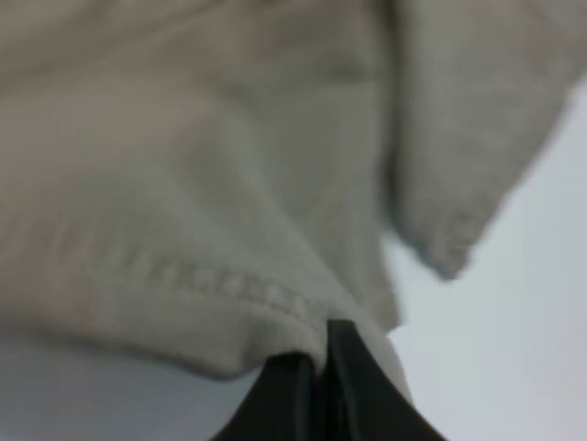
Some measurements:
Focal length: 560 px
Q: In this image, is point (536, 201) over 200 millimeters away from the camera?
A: Yes
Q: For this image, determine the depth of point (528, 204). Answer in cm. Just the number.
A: 36.6
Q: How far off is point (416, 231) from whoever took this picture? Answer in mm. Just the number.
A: 309
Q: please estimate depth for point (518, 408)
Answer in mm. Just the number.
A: 376
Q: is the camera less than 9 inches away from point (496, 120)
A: No
